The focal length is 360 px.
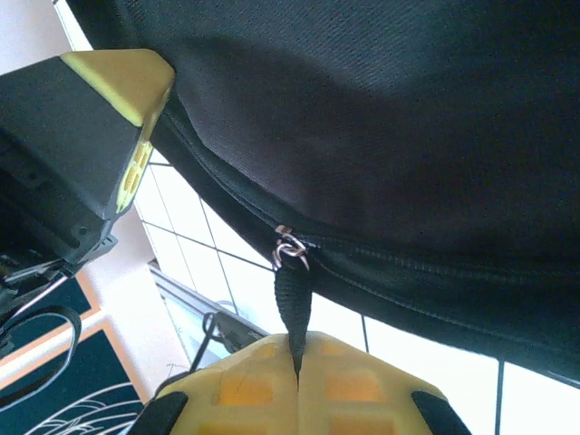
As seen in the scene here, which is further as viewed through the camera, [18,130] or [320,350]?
[18,130]

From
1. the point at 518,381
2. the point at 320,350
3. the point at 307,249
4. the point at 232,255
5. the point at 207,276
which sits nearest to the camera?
the point at 320,350

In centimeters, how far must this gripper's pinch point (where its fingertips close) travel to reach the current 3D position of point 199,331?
54.7

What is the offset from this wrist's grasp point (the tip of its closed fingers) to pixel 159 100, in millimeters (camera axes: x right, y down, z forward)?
(-54, -83, 51)

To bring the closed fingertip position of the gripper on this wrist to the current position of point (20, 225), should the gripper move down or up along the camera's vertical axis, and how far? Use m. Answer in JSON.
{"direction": "up", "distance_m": 0.033}

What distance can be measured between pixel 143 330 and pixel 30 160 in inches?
23.76

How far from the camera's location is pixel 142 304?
64.6 centimetres

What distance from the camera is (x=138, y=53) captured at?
0.145 meters

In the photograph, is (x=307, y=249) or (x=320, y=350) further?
(x=307, y=249)

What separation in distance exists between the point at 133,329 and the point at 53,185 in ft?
1.925

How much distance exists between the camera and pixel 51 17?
1.508 feet

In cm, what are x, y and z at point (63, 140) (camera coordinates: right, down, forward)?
(-7.9, -2.9, 12.5)

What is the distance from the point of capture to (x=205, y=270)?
0.467 meters

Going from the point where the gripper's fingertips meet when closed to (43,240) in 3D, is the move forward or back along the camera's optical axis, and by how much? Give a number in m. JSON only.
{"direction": "forward", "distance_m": 0.036}

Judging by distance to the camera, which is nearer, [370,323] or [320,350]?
[320,350]

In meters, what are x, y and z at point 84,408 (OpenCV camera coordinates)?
(-0.349, 0.318, 0.603)

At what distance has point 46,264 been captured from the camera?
12.2cm

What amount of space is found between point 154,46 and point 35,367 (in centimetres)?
58.9

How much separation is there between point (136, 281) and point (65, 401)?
0.217 meters

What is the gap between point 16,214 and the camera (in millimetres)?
125

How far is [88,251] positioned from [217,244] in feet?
0.899

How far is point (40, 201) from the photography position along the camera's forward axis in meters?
0.129

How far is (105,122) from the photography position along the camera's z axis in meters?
0.129

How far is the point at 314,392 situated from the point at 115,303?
0.634 m

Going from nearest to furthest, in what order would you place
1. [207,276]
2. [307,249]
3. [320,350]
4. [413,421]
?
[413,421] → [320,350] → [307,249] → [207,276]

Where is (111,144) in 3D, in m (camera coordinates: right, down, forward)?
(-0.065, -0.028, 0.130)

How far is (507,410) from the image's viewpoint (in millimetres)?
226
